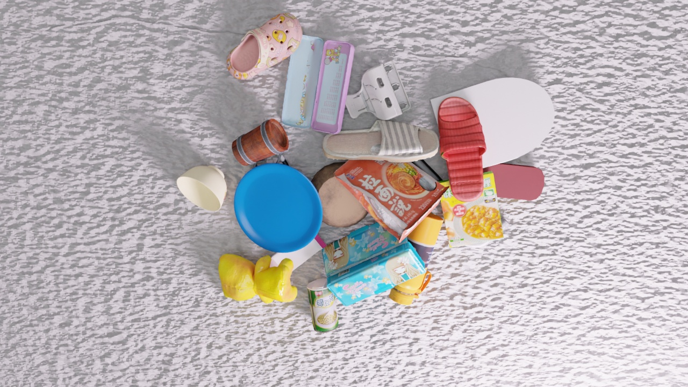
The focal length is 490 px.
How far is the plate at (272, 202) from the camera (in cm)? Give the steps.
Edges: (278, 163), (278, 252)
Real span across the line of sight ~ 21.4 cm
Span in pixels = 252 - 163 = 89 px
Distance from the camera = focal length * real span / span in pixels = 490 * 21.4 / 89 = 117.8 cm
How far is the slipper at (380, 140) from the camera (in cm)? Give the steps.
Edges: (323, 139), (439, 144)
Real span across the line of sight ~ 27.1 cm
Span in pixels = sqrt((439 - 323)**2 + (144 - 139)**2) = 116 px
Distance from the camera = focal length * real span / span in pixels = 490 * 27.1 / 116 = 114.5 cm
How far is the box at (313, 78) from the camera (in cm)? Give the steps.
Edges: (319, 38), (304, 128)
Real span across the line of sight ~ 21.4 cm
Span in pixels = sqrt((319 - 304)**2 + (128 - 38)**2) = 91 px
Distance from the camera = focal length * real span / span in pixels = 490 * 21.4 / 91 = 115.2 cm
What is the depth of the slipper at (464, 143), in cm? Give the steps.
Edges: (458, 97), (467, 202)
Real span across the line of sight ~ 24.2 cm
Span in pixels = sqrt((467 - 458)**2 + (202 - 97)**2) = 105 px
Distance from the camera = focal length * real span / span in pixels = 490 * 24.2 / 105 = 112.9 cm
